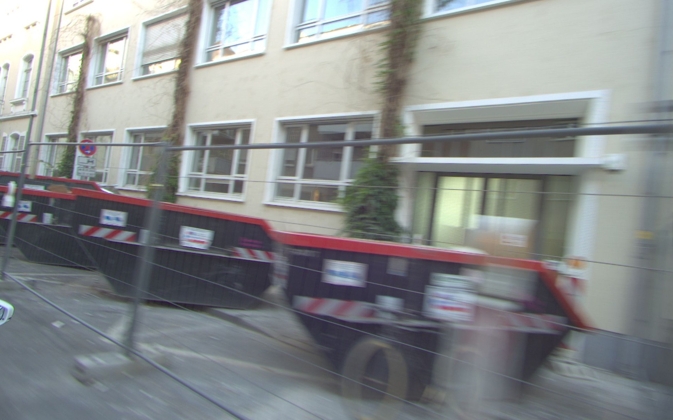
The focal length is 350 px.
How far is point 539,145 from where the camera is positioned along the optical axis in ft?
4.55

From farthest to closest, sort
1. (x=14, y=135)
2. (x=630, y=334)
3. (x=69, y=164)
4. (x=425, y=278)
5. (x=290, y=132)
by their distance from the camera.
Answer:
(x=14, y=135) > (x=69, y=164) > (x=290, y=132) > (x=630, y=334) > (x=425, y=278)

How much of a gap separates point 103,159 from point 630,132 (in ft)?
62.0

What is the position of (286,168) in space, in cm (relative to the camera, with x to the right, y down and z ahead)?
(-150, -141, 1003)

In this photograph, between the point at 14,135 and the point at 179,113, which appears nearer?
the point at 179,113

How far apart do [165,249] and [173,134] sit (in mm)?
6608

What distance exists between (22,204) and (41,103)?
16418 millimetres

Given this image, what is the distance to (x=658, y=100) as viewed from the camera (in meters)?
1.16

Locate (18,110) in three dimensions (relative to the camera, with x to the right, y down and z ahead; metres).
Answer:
(-16.91, -5.55, 18.27)

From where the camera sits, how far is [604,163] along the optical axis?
5111 millimetres

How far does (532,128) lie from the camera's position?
1.29m

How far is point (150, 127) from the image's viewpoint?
11804mm

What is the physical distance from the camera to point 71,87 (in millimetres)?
14149

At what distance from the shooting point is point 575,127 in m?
1.25

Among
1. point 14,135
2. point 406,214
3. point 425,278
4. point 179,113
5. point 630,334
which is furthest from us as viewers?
point 14,135

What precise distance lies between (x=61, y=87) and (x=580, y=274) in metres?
21.4

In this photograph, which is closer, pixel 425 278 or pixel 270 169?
pixel 425 278

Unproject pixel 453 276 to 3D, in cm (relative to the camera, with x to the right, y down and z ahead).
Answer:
(116, 55, 345)

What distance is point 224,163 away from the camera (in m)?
12.8

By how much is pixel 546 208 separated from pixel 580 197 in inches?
21.8

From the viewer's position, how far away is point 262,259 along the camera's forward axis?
18.4 ft

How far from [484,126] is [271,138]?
7936 mm

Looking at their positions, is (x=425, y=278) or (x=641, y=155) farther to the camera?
(x=641, y=155)
